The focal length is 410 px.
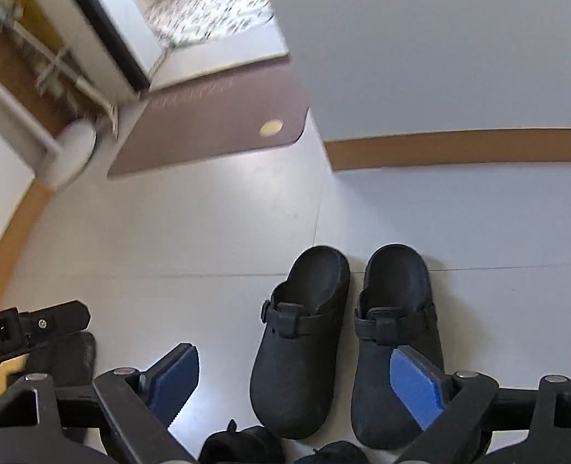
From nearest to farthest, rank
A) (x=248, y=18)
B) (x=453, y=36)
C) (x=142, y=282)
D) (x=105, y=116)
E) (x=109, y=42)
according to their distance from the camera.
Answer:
(x=453, y=36) → (x=142, y=282) → (x=109, y=42) → (x=105, y=116) → (x=248, y=18)

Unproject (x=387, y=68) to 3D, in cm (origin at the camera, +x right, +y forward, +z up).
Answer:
(14.7, 54.7, 23.9)

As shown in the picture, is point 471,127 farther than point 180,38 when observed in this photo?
No

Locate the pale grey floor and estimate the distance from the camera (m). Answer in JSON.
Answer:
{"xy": [171, 236], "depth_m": 0.817}

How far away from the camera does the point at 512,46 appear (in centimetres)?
46.0

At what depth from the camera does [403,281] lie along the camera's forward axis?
1.826ft

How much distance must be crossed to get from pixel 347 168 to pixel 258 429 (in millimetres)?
488

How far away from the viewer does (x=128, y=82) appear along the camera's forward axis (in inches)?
48.96

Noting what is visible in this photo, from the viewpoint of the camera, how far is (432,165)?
69.9 centimetres

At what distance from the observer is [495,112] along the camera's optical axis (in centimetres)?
55.9

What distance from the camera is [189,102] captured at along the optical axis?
3.742 ft

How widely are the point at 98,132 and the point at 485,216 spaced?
3.955 ft

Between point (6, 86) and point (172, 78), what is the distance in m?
0.561

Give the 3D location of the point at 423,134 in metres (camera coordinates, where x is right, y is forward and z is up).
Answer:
(0.229, 0.640, 0.165)

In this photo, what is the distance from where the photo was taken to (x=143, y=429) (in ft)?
0.216

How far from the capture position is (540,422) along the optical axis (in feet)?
0.201

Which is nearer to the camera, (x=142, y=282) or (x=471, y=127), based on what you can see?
(x=471, y=127)

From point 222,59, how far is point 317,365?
104.6cm
